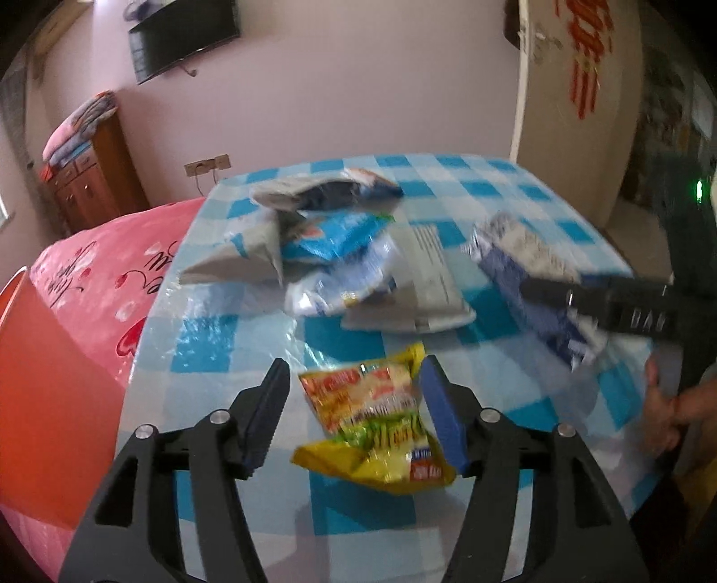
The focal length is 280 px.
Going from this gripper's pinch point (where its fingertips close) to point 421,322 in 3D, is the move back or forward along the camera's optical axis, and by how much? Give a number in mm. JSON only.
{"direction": "forward", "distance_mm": 57}

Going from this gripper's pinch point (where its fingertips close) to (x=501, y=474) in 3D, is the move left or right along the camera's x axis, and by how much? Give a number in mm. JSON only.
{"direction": "right", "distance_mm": 37}

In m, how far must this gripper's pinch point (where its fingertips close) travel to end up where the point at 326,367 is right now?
0.06

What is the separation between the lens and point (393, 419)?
12.1 cm

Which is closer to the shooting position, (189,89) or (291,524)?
(291,524)

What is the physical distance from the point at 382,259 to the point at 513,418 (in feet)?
0.45

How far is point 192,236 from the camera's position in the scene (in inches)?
11.65

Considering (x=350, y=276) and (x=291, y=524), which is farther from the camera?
(x=350, y=276)

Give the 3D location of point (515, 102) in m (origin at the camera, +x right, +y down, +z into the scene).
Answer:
(0.874, -1.040, 1.036)

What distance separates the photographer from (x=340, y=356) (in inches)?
7.38

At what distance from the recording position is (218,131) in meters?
1.25

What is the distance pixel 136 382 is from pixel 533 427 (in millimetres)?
299

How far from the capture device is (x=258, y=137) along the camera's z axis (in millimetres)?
1291

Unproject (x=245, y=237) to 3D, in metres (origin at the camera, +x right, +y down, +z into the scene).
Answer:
(-0.089, -0.046, 0.210)

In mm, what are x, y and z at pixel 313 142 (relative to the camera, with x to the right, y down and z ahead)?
(-222, -817, 1326)

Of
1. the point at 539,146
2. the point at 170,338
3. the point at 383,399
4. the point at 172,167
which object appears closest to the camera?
the point at 383,399

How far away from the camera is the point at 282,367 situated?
0.11m

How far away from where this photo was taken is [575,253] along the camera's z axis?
10.21 inches

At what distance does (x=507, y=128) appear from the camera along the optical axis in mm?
1165

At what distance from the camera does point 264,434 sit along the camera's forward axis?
3.07 inches

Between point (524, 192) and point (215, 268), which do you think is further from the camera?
point (524, 192)

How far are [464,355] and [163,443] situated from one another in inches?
7.24

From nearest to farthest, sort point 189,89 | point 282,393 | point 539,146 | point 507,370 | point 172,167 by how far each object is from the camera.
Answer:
1. point 282,393
2. point 507,370
3. point 539,146
4. point 189,89
5. point 172,167

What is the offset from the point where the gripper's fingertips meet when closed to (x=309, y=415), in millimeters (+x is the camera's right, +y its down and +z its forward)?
(-28, 42, 28)

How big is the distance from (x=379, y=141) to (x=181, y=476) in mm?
1525

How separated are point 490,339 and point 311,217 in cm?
18.6

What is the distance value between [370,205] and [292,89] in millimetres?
1250
